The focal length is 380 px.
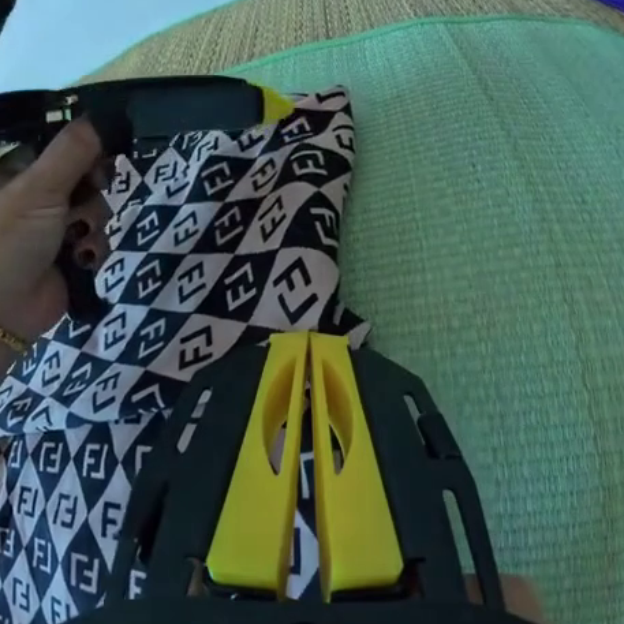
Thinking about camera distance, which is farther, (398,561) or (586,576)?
(586,576)

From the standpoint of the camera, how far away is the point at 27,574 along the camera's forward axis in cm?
21.7

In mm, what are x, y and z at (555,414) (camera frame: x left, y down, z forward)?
(-130, 52, 177)

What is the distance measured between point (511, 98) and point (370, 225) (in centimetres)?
18.6

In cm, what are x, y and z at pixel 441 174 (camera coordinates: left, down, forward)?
(-9.6, -10.4, 27.2)

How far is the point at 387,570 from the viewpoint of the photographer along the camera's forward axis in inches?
2.23

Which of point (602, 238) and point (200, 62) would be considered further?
point (200, 62)

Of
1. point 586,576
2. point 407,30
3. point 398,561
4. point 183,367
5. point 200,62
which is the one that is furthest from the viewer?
point 200,62

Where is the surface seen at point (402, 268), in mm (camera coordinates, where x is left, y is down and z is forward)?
(-58, -29, 247)

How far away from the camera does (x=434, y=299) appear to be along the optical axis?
9.05 inches

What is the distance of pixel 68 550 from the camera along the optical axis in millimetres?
214

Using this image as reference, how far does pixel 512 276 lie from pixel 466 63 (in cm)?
25.1

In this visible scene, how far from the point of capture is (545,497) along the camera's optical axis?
6.32 inches

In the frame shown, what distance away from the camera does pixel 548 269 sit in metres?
0.213

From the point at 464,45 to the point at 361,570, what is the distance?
0.461m

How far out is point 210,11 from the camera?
24.29 inches

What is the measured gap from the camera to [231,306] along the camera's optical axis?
0.837 ft

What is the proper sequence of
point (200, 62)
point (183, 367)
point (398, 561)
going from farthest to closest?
point (200, 62) > point (183, 367) > point (398, 561)

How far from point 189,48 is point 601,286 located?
669mm

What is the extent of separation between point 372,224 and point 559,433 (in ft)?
0.592

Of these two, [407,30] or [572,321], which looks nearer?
[572,321]

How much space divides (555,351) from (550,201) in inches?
4.35

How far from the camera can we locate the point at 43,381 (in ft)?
0.982
